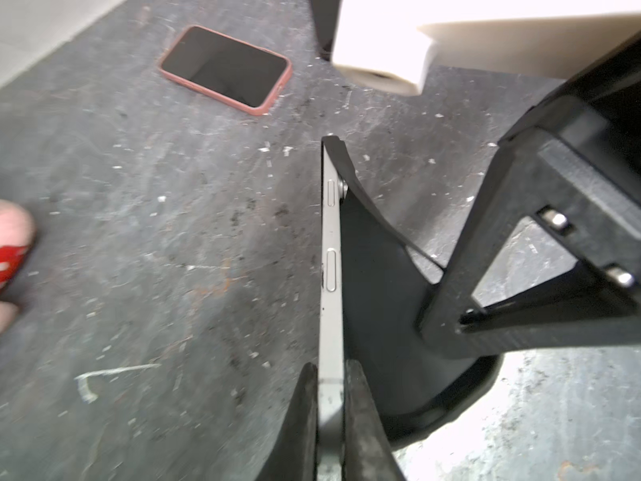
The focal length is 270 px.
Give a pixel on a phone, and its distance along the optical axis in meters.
column 330, row 258, 0.102 meters
